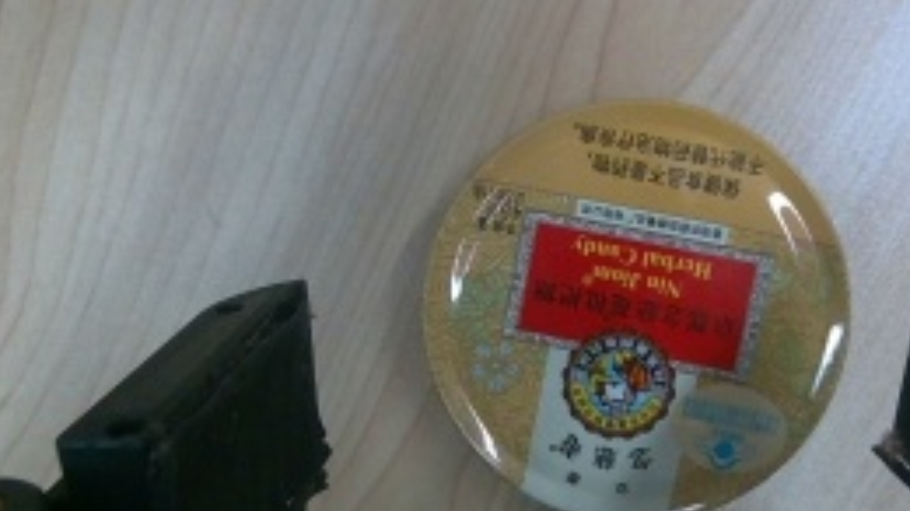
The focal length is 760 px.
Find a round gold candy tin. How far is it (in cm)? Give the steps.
Location: (638, 278)
Opposite edges: (425, 311), (848, 311)
Span in pixels = 848 - 425 = 423 px
Real span: about 6.9 cm
Depth = focal length * real span / span in pixels = 760 * 6.9 / 423 = 12.4 cm
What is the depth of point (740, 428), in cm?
12.5
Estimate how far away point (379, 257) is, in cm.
14.9
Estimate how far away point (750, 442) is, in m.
0.125
